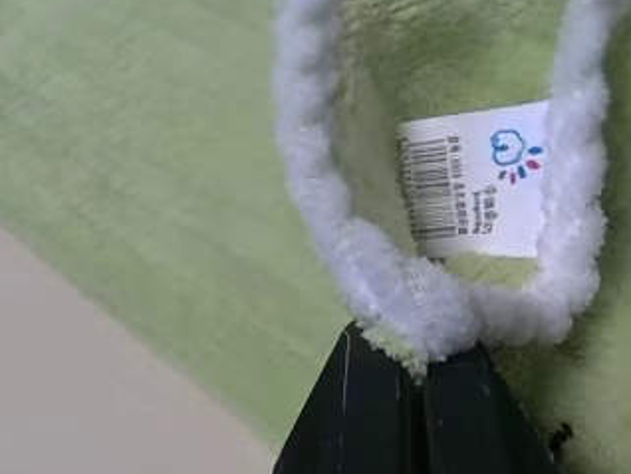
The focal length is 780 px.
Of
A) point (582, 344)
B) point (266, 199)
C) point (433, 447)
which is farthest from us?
point (266, 199)

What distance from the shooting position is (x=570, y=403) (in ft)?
0.41

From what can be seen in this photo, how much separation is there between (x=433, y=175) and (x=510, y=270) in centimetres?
2.5

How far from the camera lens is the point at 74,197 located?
0.684ft

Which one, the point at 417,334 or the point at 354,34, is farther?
the point at 354,34

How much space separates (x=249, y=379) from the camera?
0.555 ft

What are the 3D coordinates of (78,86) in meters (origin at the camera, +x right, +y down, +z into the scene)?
(-0.069, -0.044, 0.230)

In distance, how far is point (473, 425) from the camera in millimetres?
91

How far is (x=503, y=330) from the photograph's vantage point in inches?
4.48

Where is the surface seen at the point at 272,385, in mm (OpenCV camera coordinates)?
(-9, 32, 167)

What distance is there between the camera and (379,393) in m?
0.10

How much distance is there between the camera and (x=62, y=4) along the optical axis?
0.26 metres

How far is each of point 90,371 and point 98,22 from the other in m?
0.12

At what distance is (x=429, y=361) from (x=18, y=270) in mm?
137

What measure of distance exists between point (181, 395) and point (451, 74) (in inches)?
3.50

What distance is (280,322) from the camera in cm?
17.3

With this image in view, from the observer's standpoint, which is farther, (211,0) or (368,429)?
(211,0)
